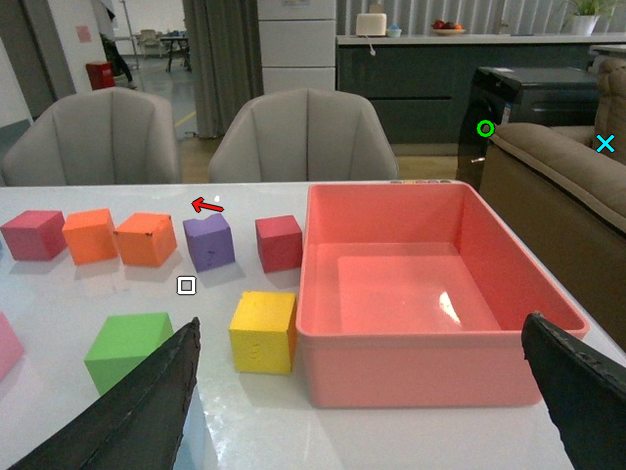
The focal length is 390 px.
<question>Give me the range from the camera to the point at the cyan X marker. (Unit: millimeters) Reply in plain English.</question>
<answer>It's about 1489 mm away.</answer>
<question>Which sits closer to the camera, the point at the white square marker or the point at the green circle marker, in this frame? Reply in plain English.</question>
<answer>The point at the white square marker, by the look of it.</answer>
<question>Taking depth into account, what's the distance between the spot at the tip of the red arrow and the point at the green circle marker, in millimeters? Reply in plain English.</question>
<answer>About 1478 mm apart.</answer>
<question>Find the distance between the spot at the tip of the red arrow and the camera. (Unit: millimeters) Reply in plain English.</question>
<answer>I'd say 806 mm.</answer>
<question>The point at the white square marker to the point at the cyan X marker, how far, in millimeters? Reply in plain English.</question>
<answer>About 1666 mm apart.</answer>
